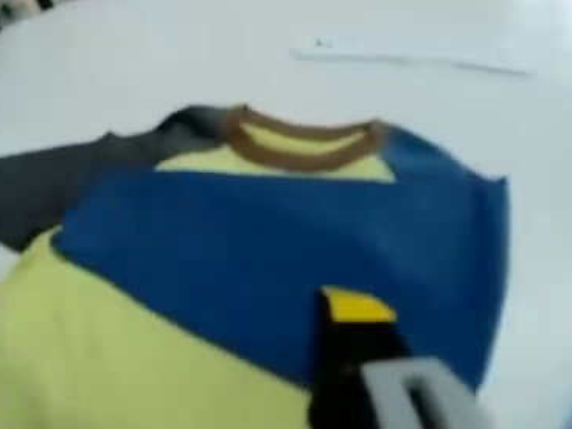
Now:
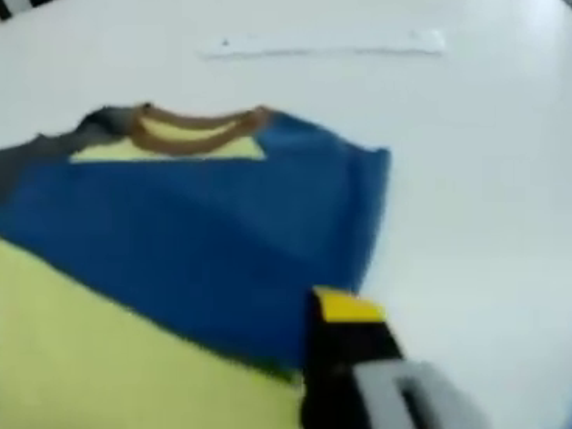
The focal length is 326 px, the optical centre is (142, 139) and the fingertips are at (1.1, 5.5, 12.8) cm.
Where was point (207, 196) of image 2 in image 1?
[340, 225]
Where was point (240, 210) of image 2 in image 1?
[378, 244]
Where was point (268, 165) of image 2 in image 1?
[398, 189]
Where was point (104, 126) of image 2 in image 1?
[194, 128]
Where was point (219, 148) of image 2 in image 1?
[344, 166]
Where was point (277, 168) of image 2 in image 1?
[408, 194]
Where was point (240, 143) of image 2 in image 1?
[366, 162]
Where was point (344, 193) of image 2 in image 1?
[471, 225]
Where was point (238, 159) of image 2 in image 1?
[367, 181]
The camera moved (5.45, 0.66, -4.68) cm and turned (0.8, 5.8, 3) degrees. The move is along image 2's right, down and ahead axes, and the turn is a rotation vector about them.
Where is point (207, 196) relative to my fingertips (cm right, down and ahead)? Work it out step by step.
In image 1: (340, 225)
Lens distortion: too large to triangulate
Depth ≈ 21.3 cm
Right of the camera = (x − centre x) × depth / focal length = (207 − 142) × 21.3 / 326 = 4.2 cm
Down from the camera = (y − centre y) × depth / focal length = (196 − 139) × 21.3 / 326 = 3.7 cm
Offset = (right, down, depth) − fingertips = (4.2, 3.7, 21.3) − (1.1, 5.5, 12.8) = (3.1, -1.8, 8.5) cm
Between the fingers? no
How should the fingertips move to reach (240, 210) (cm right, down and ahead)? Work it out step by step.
In image 1: (378, 244)
Lens distortion: too large to triangulate
Depth ≈ 19.5 cm
Right of the camera ≈ 6.1 cm
Down from the camera ≈ 4.5 cm
Offset = (right, down, depth) − fingertips = (6.1, 4.5, 19.5) − (1.1, 5.5, 12.8) = (5.0, -1.0, 6.7) cm
Between the fingers? no
